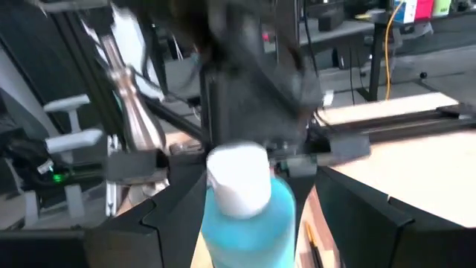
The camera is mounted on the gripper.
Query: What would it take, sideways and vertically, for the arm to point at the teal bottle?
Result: Left: 0.8 centimeters, down: 1.8 centimeters.
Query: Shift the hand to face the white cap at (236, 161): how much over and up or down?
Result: Left: 1.3 centimeters, up: 0.7 centimeters.
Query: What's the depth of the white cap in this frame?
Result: 10.6 centimeters.
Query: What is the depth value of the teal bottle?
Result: 10.5 centimeters.
